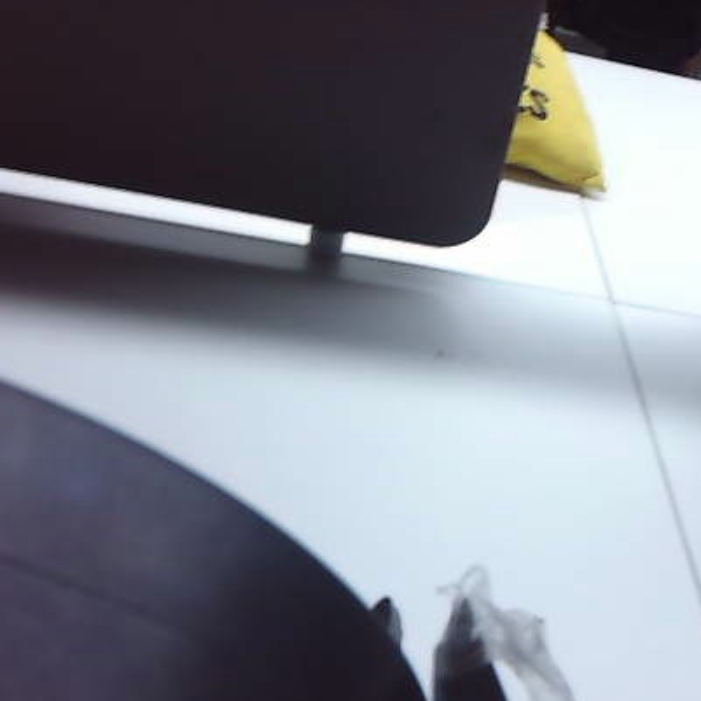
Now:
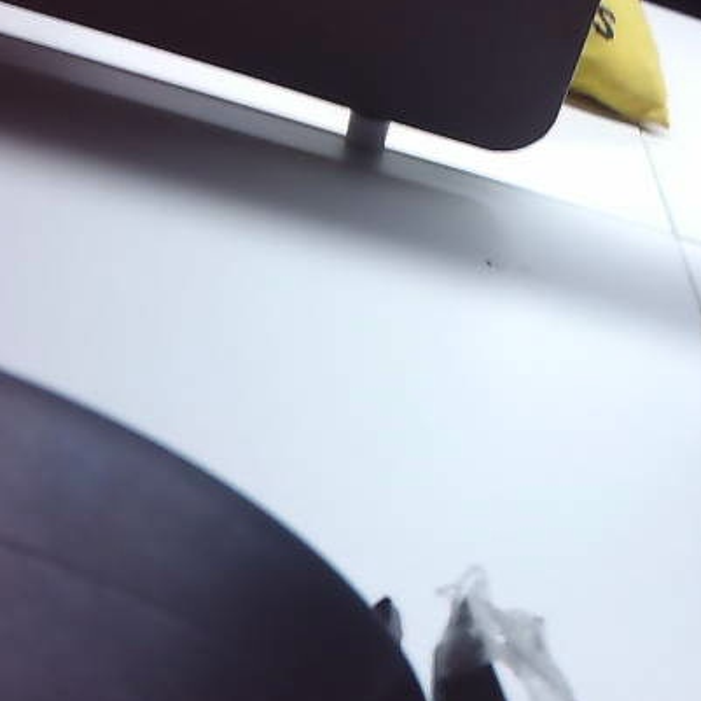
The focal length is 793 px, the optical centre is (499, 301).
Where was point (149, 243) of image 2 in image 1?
[141, 380]
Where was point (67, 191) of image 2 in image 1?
[66, 340]
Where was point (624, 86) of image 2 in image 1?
[563, 159]
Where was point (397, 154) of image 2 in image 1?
[354, 257]
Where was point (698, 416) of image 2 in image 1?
[627, 476]
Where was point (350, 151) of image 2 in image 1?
[313, 261]
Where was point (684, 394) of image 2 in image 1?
[615, 456]
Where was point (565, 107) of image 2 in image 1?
[508, 186]
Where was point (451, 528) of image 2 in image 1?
[410, 608]
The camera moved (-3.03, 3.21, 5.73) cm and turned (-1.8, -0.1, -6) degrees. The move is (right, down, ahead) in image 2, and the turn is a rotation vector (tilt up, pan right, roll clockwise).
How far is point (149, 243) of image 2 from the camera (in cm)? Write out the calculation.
Same point in image 1: (141, 380)
Lens distortion: small
Corrected for the turn = (141, 380) rotated by (1.8, 0.1, 6) degrees = (138, 317)
Shift in y = 317 - 243 = 74 px
Pixels from centre = 317 - 301 = 16 px
Depth = (focal length × move down - pixels from centre × move ahead) / shift = (793 × 3.21 - 16 × 5.73) / 74 = (2545.53 - 91.68) / 74 = 2453.85 / 74 = 33.2 cm
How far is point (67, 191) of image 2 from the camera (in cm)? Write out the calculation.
Same point in image 1: (66, 340)
Lens distortion: small
Corrected for the turn = (66, 340) rotated by (1.8, 0.1, 6) degrees = (67, 270)
Shift in y = 270 - 191 = 79 px
Pixels from centre = 270 - 301 = -31 px
Depth = (focal length × move down - pixels from centre × move ahead) / shift = (793 × 3.21 - (-31) × 5.73) / 79 = (2545.53 - (-177.63)) / 79 = 2723.16 / 79 = 34.5 cm
